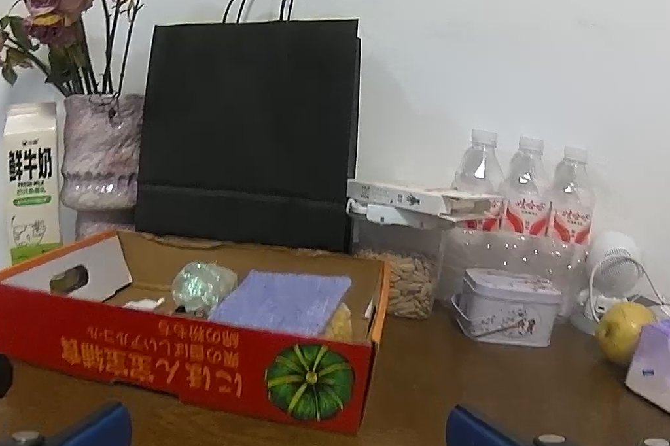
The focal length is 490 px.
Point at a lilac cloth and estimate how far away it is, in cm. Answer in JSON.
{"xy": [290, 303], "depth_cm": 39.1}
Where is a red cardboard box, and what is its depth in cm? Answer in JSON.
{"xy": [80, 333], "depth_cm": 34.6}
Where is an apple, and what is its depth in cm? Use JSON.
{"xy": [621, 324], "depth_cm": 42.1}
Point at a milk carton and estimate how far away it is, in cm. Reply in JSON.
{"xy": [29, 138], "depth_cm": 52.6}
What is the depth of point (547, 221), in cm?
52.7
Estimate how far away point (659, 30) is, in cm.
44.8
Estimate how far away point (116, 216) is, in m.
0.585
